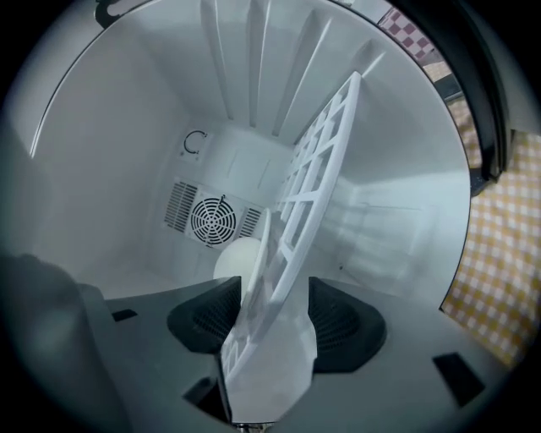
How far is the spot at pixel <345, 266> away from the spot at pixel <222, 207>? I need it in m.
They're about 0.243 m apart.
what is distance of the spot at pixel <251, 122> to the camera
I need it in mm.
Maybe 171 mm.
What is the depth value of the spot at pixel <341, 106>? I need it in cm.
Looks like 6.2 cm.
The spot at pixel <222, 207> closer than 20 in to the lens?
yes
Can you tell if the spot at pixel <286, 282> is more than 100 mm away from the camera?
no
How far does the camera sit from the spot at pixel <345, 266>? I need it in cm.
It's roughly 20.8 cm from the lens.
